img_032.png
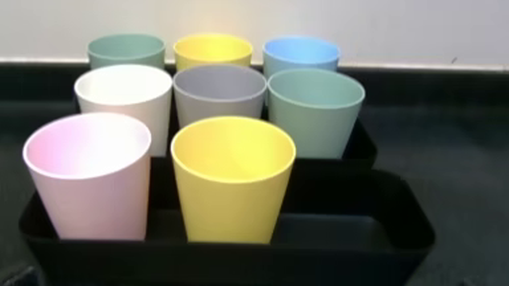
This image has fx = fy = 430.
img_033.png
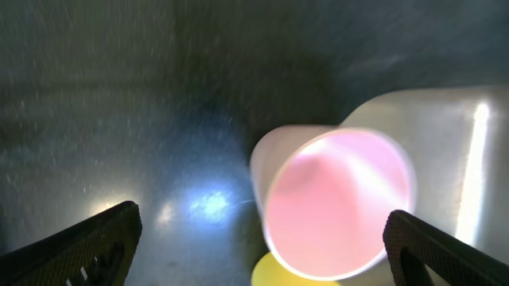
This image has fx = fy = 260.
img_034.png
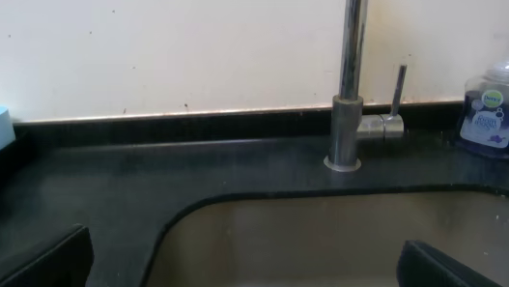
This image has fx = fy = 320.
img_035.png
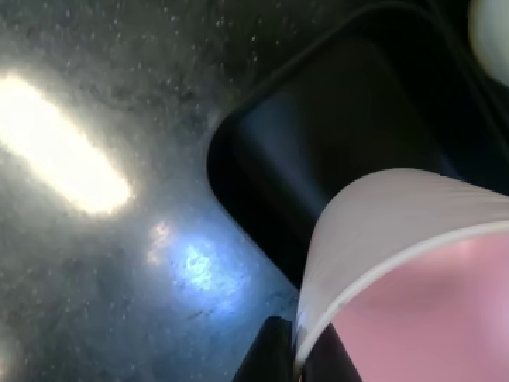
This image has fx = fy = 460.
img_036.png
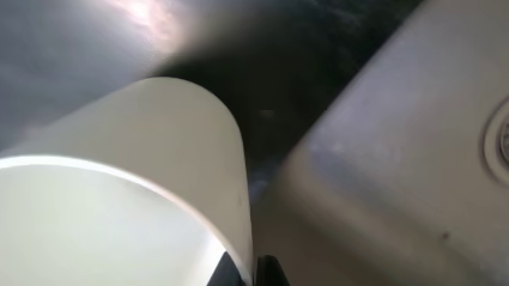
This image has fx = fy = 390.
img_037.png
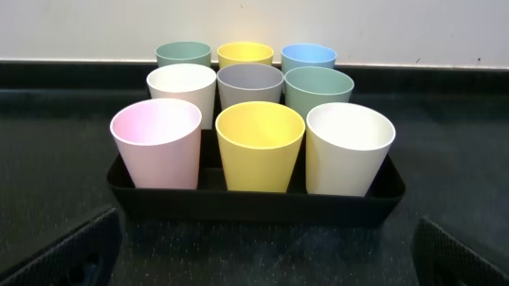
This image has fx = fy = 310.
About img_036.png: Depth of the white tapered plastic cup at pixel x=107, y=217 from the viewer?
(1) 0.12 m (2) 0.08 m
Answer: (1)
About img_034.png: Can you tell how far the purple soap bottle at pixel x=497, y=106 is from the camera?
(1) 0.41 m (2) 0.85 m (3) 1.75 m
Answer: (1)
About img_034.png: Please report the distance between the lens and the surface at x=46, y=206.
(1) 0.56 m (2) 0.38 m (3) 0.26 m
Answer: (2)
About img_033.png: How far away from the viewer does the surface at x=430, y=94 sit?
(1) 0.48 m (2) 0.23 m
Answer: (2)
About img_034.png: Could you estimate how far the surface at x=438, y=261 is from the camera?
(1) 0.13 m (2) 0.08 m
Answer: (2)
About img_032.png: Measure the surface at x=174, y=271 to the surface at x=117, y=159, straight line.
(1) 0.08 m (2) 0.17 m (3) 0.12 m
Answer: (1)
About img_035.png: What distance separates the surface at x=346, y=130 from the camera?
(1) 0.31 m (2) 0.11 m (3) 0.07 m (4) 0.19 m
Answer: (4)
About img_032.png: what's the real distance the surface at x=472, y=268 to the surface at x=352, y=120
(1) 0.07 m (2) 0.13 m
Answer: (2)
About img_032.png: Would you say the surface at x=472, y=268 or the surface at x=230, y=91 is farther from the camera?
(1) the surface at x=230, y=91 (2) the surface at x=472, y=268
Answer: (1)
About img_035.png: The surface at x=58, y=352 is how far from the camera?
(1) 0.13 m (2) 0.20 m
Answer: (2)
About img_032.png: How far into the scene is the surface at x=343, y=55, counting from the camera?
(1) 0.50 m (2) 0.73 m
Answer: (1)
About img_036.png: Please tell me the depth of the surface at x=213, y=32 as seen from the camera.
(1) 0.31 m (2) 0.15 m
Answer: (2)
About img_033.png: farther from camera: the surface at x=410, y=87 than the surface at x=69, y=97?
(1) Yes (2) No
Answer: (1)
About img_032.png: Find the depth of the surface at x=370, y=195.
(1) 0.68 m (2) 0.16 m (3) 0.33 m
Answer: (3)
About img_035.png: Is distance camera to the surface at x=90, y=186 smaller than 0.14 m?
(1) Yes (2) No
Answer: (2)
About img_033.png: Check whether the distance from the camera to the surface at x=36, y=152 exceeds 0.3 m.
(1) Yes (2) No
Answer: (2)
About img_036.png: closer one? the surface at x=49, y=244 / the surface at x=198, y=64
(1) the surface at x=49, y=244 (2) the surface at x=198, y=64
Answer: (1)
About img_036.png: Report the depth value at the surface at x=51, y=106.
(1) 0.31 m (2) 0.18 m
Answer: (2)
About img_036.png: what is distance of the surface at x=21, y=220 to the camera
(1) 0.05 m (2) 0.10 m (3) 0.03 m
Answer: (2)
